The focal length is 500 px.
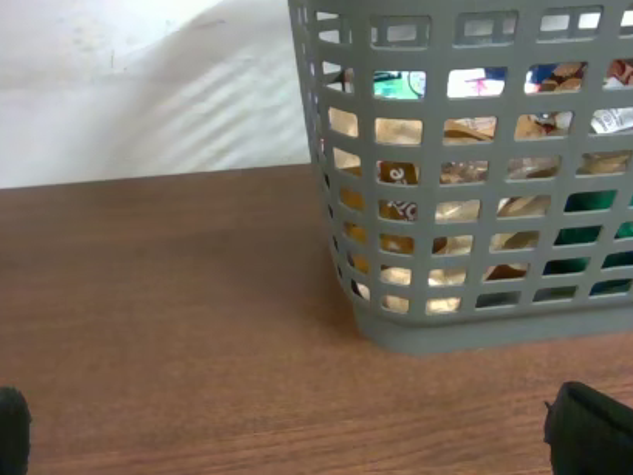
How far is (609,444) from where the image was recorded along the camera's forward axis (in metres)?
0.077

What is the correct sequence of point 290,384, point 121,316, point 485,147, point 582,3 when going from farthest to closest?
point 121,316, point 290,384, point 485,147, point 582,3

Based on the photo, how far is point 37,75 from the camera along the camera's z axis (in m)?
0.541

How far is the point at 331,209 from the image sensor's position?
31.0 centimetres

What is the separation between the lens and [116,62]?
54.3cm

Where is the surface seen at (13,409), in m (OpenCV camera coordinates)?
(-0.051, 0.029, 0.083)

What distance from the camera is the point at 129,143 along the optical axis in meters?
0.592

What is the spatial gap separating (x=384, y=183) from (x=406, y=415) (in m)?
0.142

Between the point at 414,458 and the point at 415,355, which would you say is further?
the point at 415,355

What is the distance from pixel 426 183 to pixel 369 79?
0.058m

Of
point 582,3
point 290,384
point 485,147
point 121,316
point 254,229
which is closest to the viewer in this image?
point 582,3

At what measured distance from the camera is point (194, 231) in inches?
19.44

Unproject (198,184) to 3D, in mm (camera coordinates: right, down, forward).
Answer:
(-138, -62, 585)

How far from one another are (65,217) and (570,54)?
19.53 inches

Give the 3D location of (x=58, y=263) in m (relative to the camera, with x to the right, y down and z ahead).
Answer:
(-0.237, 0.024, 0.454)

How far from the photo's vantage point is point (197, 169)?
0.618m

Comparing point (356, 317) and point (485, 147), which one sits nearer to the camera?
point (485, 147)

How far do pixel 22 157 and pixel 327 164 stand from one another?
470 mm

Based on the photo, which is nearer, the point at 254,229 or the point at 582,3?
the point at 582,3

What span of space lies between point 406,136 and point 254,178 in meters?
0.369

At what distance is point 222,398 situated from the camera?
31.5cm

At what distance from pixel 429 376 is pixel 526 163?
15.0 cm

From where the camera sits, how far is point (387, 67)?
8.45 inches
